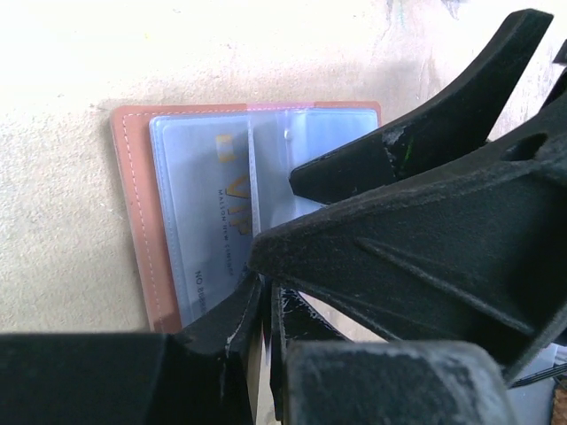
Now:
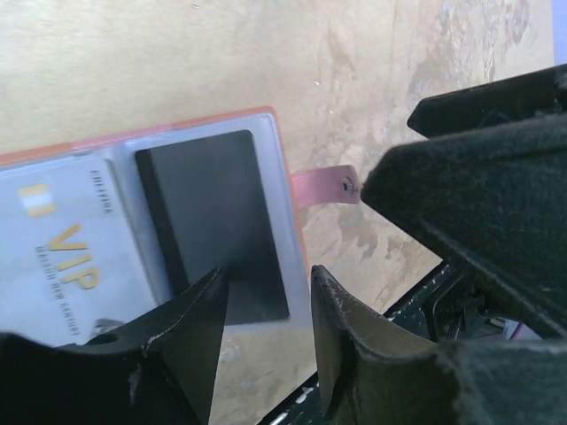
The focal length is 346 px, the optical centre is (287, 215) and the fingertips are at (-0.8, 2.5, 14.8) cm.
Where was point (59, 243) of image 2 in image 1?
[232, 190]
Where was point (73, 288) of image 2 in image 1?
[234, 231]
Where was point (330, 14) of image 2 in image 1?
[433, 43]
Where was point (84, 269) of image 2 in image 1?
[243, 216]
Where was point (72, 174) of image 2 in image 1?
[247, 130]
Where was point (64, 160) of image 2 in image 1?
[246, 117]
